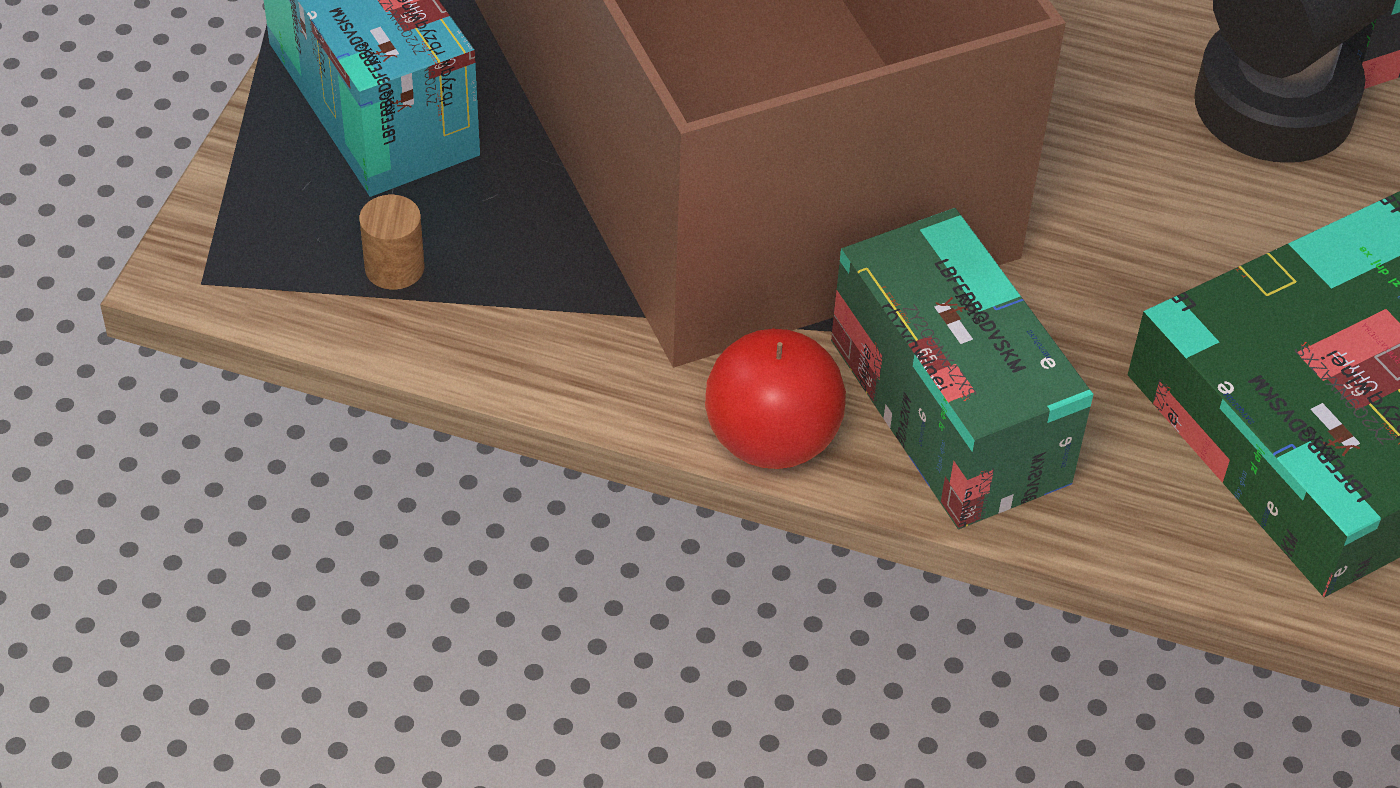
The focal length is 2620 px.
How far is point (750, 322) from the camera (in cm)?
133.1
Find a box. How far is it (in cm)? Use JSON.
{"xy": [382, 82], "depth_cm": 134.2}
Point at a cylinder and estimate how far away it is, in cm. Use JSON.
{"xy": [392, 241], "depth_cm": 133.1}
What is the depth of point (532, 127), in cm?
143.6
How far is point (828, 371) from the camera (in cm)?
126.4
